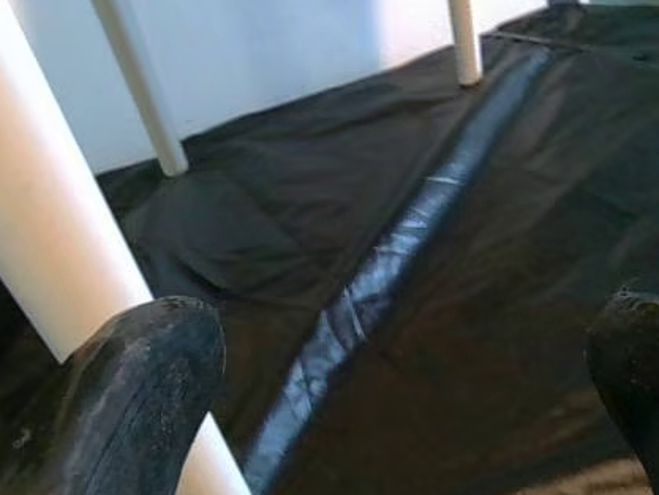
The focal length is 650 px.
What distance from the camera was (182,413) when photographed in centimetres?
8.6

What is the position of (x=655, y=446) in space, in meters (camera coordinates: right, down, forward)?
(0.043, 0.026, 0.082)

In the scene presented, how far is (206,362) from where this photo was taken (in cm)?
9.5

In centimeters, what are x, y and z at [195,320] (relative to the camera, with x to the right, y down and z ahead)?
(-1.9, 1.0, 9.1)

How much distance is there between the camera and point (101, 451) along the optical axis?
0.063 m

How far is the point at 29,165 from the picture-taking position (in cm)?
15.1

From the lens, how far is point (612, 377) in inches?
3.66

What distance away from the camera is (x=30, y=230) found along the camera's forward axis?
0.512 feet

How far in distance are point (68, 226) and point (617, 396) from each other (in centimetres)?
12.9

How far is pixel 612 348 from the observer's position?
0.303 feet

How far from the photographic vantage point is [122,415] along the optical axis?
0.068 m

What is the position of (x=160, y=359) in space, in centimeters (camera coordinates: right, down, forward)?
(-2.0, 1.4, 7.8)

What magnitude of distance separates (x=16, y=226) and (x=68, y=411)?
0.344 feet

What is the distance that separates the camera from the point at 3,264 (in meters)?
0.162
